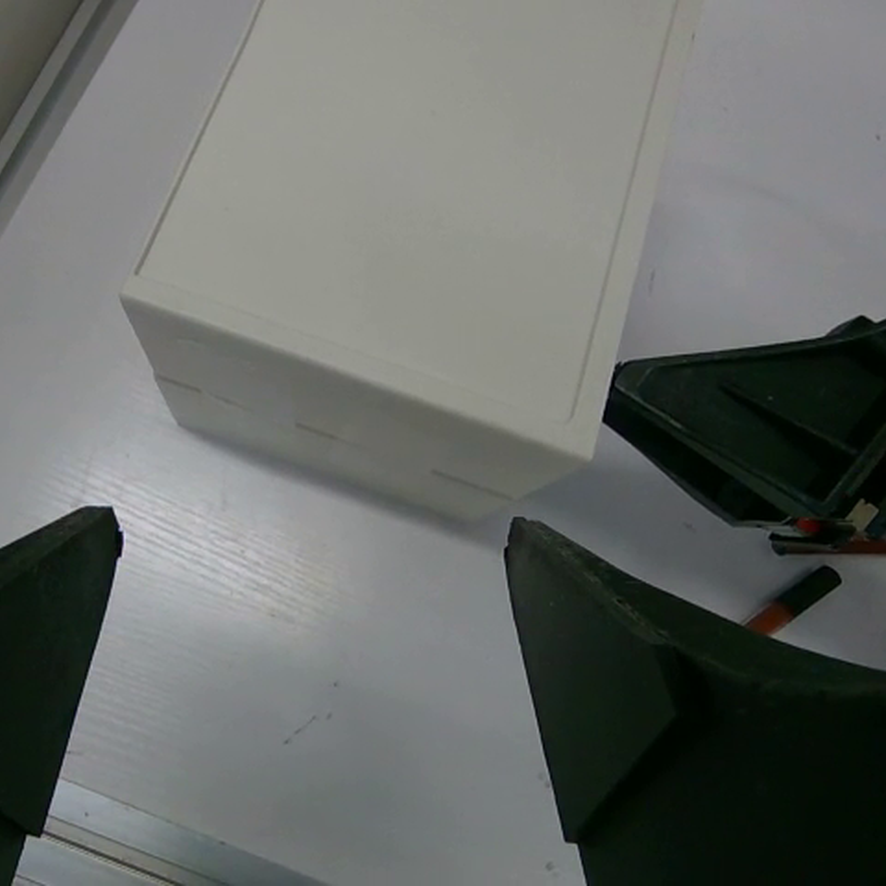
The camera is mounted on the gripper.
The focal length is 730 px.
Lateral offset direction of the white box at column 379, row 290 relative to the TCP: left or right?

Right.

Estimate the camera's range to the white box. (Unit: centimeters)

24.9 cm.

